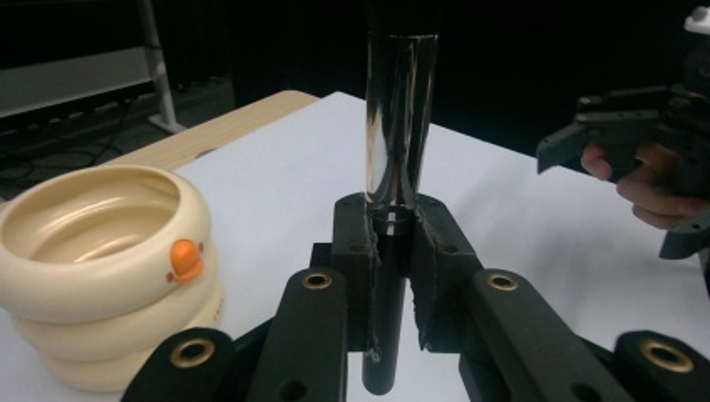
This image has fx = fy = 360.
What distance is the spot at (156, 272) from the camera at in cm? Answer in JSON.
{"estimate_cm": 17.3}
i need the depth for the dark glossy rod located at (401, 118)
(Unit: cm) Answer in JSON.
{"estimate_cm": 8.2}
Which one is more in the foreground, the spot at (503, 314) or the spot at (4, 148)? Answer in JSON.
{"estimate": "spot at (503, 314)"}
